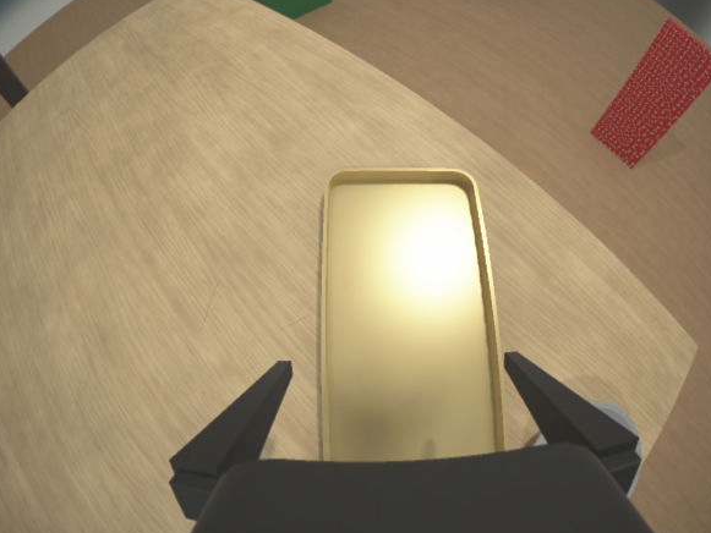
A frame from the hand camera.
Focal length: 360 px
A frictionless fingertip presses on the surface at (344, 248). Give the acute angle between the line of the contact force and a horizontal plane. 90 deg
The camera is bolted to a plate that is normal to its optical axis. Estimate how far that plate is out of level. 20 deg
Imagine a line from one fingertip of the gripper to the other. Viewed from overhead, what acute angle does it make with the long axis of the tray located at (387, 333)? 89 deg
